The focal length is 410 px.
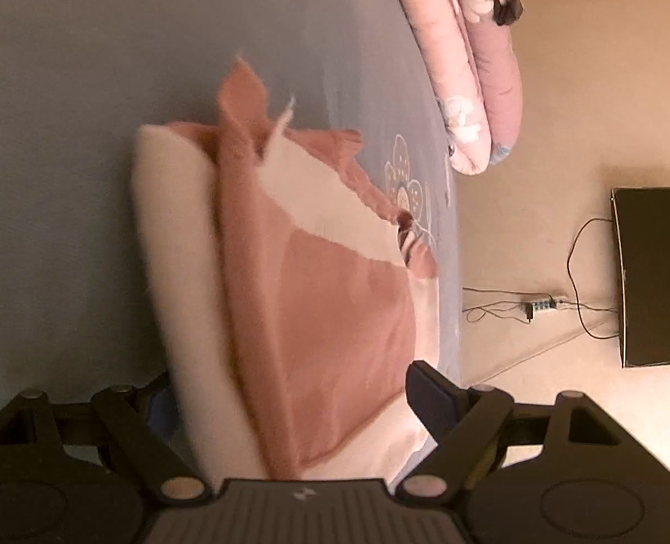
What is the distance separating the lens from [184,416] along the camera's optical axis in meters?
0.110

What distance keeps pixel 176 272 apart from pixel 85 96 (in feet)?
0.189

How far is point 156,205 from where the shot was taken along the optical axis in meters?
0.107

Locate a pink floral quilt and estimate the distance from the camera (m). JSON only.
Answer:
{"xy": [469, 79], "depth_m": 0.779}

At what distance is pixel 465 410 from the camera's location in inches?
3.78

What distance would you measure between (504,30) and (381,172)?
21.62 inches

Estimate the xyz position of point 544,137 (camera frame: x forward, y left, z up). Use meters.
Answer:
(1.532, -0.901, 0.563)

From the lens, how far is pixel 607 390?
1.386 m

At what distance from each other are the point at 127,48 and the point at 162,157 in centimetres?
4.2

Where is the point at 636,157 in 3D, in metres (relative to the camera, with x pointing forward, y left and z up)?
(1.382, -1.309, 0.486)

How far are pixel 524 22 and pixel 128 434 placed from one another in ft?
7.051

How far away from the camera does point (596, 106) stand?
1.446 metres

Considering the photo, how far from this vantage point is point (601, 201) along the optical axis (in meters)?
1.439

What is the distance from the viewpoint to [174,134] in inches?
4.35

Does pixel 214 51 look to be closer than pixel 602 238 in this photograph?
Yes

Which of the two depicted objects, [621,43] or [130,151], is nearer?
[130,151]

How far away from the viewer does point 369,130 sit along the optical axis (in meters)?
0.346
